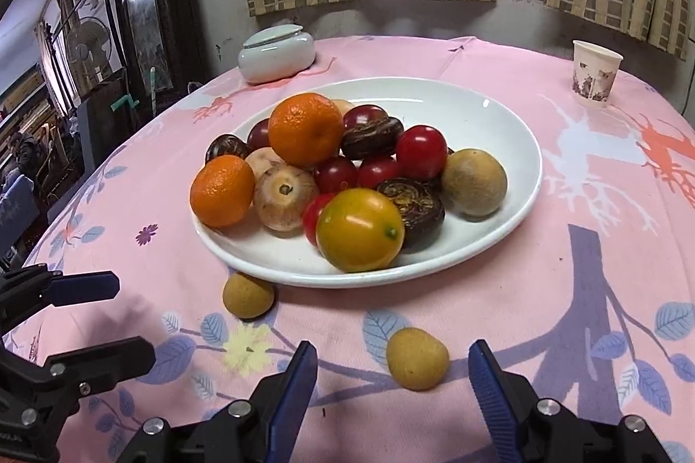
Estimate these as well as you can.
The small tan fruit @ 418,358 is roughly 3 cm across.
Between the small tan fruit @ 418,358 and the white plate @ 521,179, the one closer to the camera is the small tan fruit.
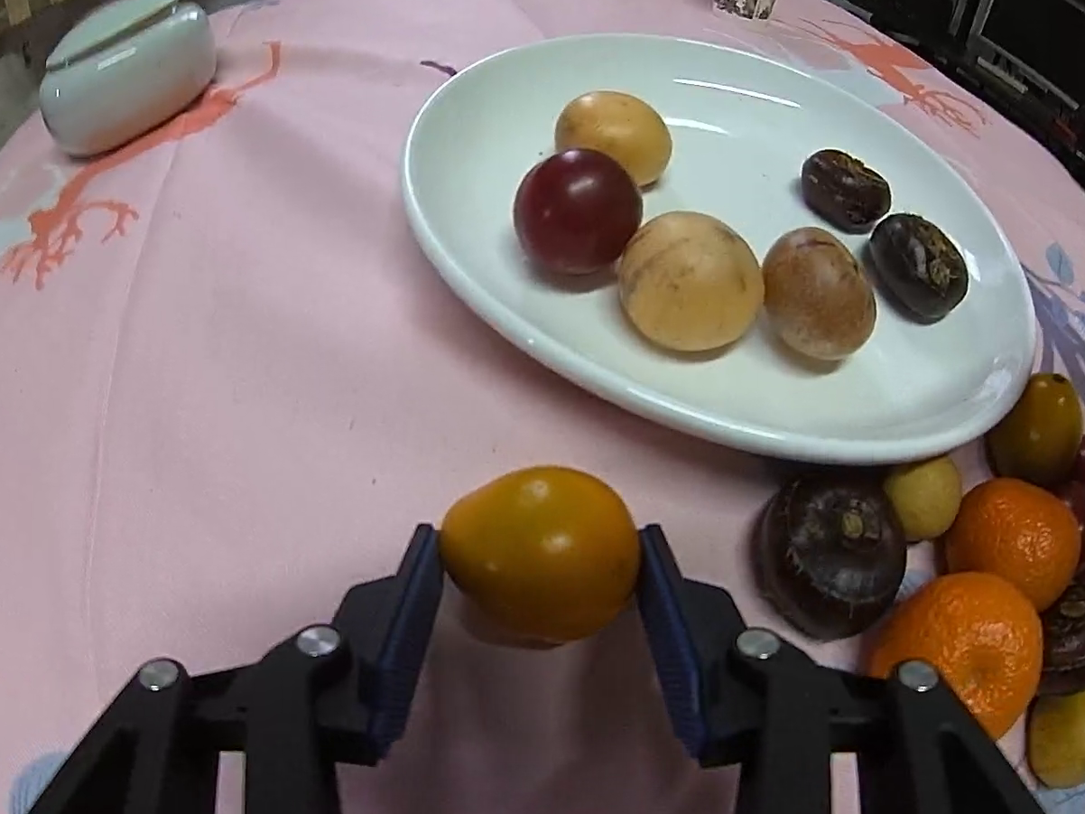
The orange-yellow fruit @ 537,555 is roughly 4 cm across.
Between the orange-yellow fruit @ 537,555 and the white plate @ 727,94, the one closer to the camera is the orange-yellow fruit.
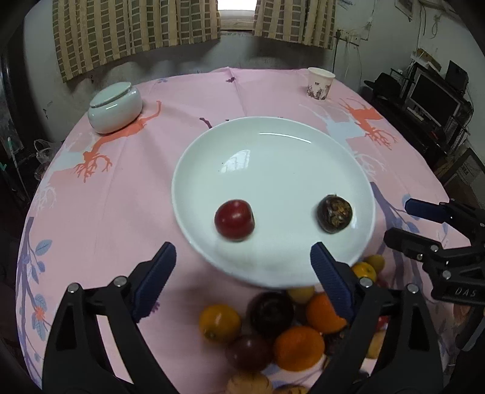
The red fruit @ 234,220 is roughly 4 cm across.
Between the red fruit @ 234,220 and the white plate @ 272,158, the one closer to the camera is the red fruit.
